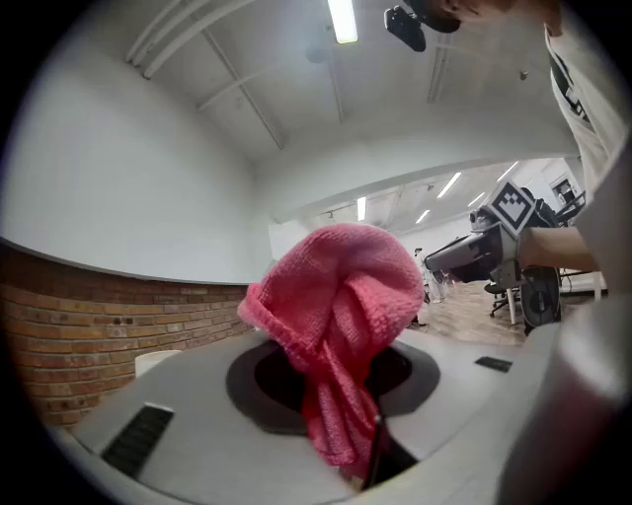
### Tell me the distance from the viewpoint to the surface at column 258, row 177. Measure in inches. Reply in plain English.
The camera sees the surface at column 258, row 177 at a depth of 69.1 inches.

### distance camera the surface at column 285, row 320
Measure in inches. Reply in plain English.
Measured from the camera, the surface at column 285, row 320 is 2.9 inches away.

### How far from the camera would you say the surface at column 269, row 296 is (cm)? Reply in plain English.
The range from the camera to the surface at column 269, row 296 is 7.5 centimeters.

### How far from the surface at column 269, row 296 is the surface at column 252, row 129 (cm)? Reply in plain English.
The vector from the surface at column 252, row 129 to the surface at column 269, row 296 has a length of 203.4 centimeters.

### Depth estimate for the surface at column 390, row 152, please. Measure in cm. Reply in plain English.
In this image, the depth of the surface at column 390, row 152 is roughly 136.5 centimeters.

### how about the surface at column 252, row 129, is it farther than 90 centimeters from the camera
yes

